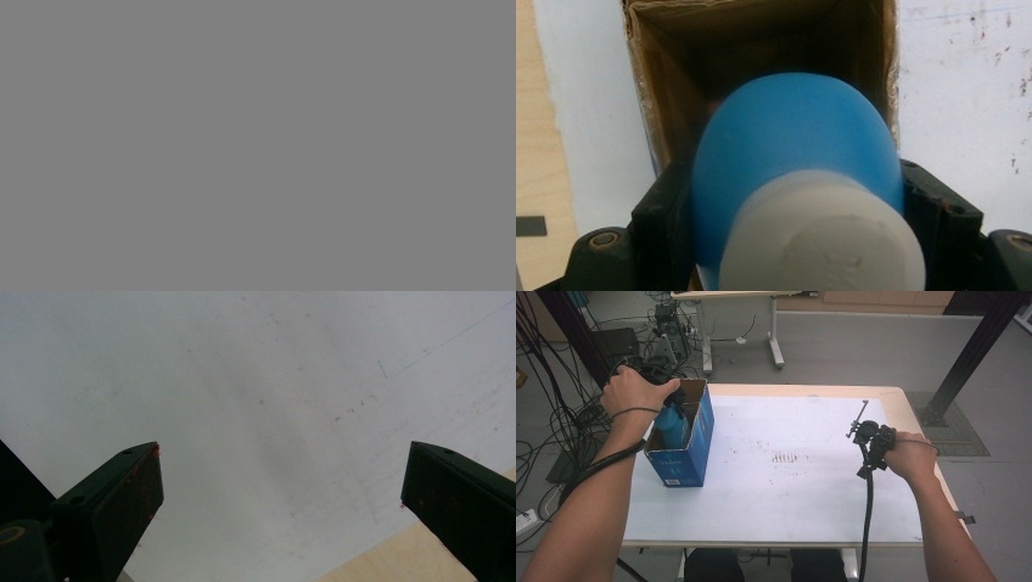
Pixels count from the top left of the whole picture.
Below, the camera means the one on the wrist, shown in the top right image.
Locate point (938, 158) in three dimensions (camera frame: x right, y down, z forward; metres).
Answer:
(0.151, 0.012, 0.305)

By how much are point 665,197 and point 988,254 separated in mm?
71

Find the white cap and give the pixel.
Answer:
(824,252)

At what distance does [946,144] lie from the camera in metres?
0.304

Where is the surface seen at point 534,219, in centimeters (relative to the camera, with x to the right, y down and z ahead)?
(-24.0, 7.4, 31.1)

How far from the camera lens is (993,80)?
0.978 ft

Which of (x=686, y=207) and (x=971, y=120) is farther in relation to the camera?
(x=971, y=120)

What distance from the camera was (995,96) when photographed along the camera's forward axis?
300 mm

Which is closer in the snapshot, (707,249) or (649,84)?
(707,249)

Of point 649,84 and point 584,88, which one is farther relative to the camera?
point 584,88

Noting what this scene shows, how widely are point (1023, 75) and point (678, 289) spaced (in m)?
0.345

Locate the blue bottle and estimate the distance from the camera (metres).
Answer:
(794, 162), 0.073 metres

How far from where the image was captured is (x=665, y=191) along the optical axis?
0.260ft

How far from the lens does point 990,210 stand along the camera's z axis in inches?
12.43

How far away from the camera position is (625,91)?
29.6cm

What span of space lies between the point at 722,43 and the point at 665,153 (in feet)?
0.484

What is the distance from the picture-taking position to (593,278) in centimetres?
5.5

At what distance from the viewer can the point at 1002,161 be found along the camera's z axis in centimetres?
31.0

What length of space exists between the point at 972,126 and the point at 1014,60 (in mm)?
66
